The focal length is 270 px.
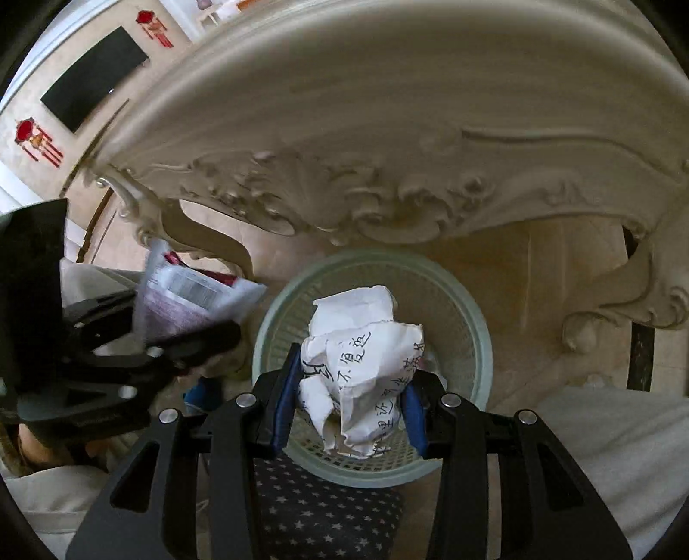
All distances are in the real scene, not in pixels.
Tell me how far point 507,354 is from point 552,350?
0.294 ft

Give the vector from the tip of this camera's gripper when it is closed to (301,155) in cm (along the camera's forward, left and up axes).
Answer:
(0.7, 2.8, 11.0)

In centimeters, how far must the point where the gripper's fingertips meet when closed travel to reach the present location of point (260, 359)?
17.7

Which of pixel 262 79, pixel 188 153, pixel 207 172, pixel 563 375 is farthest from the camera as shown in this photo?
pixel 563 375

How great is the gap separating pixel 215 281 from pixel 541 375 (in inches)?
18.58

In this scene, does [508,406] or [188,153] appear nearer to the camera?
[188,153]

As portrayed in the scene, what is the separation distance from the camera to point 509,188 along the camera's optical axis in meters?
0.13

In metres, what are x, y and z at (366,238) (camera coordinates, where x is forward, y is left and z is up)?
(0.214, -0.014, 0.038)

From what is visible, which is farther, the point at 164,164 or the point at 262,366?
the point at 262,366

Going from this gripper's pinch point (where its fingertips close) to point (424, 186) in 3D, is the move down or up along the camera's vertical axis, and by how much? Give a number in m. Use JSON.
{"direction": "up", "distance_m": 0.094}

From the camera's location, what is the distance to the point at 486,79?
0.06 meters

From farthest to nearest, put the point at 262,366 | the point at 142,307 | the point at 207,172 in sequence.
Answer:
the point at 262,366, the point at 207,172, the point at 142,307

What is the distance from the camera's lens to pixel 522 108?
7.2cm

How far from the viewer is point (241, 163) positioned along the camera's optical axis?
156 mm

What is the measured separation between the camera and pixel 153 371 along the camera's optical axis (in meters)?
0.09

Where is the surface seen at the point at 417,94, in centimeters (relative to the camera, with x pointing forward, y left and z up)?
(8.3, -2.7, 7.5)

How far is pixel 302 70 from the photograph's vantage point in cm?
7.3

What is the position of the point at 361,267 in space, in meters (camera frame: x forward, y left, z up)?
(0.282, -0.013, 0.017)

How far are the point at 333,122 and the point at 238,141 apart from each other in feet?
0.21

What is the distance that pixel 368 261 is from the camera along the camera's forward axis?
0.27m

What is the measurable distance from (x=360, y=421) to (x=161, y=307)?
117mm

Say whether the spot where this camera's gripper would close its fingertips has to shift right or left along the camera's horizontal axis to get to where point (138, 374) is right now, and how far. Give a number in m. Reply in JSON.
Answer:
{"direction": "left", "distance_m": 0.093}

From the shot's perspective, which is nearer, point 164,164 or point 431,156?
point 431,156

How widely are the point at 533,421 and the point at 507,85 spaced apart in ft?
0.38

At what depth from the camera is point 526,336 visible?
371mm

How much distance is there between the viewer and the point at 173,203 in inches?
13.12

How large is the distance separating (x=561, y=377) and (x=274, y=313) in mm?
462
